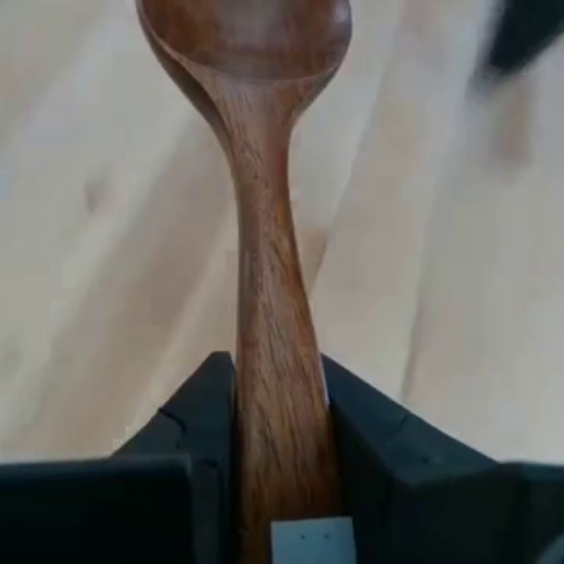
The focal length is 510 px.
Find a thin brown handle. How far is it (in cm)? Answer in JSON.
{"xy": [290, 488], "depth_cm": 7.6}
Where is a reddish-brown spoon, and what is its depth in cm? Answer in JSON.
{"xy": [248, 52], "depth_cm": 12.2}
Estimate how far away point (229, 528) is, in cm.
6.5
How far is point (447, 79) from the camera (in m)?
0.276
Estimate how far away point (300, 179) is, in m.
0.228
